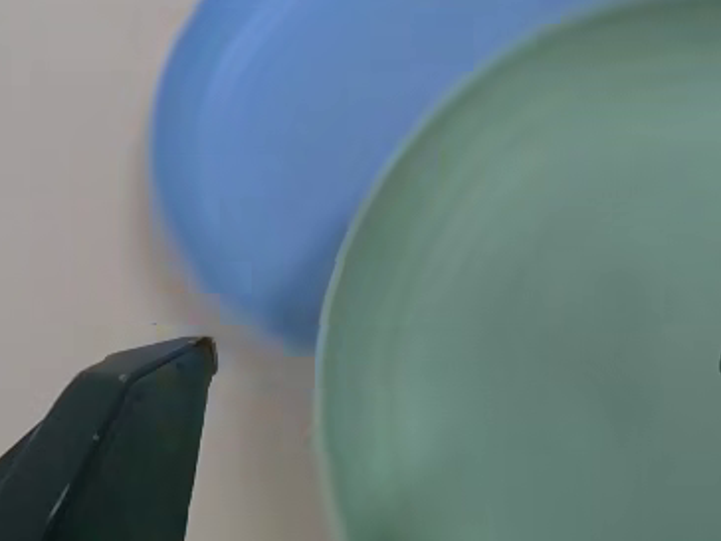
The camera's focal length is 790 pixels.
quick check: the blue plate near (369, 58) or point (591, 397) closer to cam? Pretty sure it's point (591, 397).
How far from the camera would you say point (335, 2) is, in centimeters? Approximately 28.0 cm.
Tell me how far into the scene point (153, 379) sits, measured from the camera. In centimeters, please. 8.3 cm from the camera.
